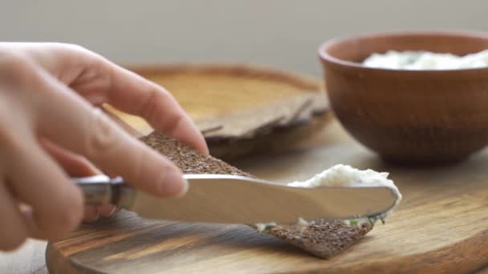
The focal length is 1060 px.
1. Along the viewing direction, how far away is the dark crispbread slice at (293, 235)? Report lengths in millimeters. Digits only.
487
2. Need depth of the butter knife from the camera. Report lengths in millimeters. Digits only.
470
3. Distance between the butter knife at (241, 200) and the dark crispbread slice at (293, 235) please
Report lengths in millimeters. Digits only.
34
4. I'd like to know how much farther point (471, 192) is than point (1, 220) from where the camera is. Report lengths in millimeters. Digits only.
162
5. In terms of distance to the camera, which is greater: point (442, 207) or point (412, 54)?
point (412, 54)
